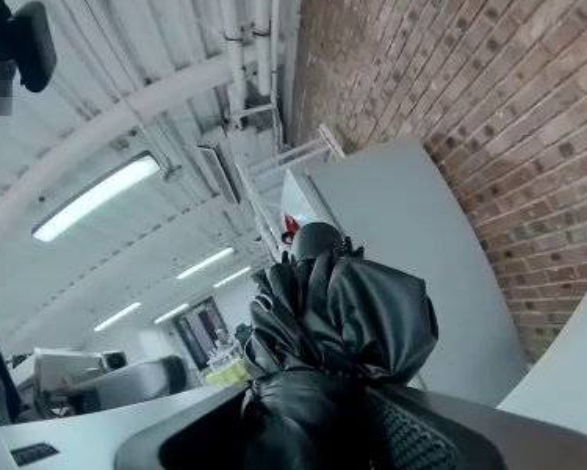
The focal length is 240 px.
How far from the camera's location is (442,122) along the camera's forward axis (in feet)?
2.52

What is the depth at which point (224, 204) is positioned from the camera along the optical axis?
323.4 centimetres

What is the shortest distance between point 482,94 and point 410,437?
0.91m

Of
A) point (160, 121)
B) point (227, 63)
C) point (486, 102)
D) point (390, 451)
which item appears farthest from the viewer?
point (160, 121)

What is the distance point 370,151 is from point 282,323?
82.9 centimetres

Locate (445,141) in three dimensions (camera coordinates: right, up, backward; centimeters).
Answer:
(57.6, 37.5, -79.7)

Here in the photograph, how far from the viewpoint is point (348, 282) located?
0.10 meters

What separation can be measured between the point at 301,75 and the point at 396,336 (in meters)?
1.88

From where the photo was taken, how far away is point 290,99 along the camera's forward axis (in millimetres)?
1889

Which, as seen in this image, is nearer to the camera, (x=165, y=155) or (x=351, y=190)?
(x=351, y=190)

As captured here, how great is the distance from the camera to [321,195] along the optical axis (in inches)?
28.98

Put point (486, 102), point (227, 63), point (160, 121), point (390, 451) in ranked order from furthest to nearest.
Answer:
point (160, 121) > point (227, 63) > point (486, 102) > point (390, 451)

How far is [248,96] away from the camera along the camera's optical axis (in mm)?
1739

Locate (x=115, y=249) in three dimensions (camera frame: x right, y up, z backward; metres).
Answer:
(-2.353, -0.139, -2.738)

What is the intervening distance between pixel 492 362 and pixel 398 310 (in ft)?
3.20

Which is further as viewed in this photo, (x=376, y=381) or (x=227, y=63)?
(x=227, y=63)

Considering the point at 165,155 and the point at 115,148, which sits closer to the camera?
the point at 115,148

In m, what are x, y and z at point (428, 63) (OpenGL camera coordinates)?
(0.466, 0.632, -0.693)

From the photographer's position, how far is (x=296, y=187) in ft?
2.44

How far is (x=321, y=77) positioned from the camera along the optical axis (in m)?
1.35

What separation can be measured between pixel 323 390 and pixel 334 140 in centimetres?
152.8

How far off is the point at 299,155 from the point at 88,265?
3.07 m

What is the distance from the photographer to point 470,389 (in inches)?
23.56
